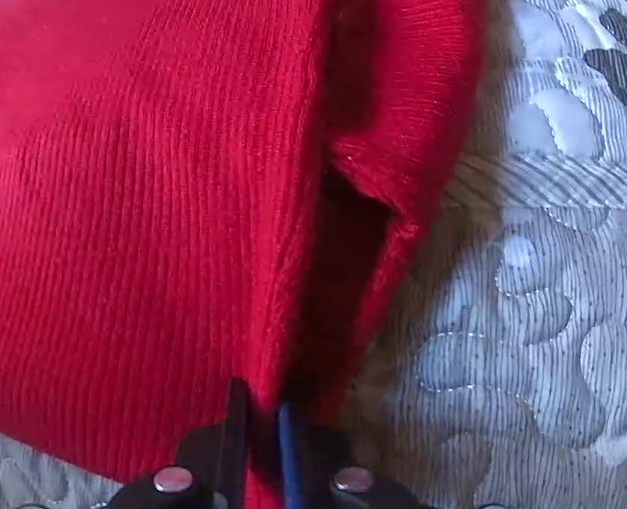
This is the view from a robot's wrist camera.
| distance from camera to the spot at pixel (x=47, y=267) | 13.8 cm. |
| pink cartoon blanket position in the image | Not in the image. |
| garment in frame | Yes. |
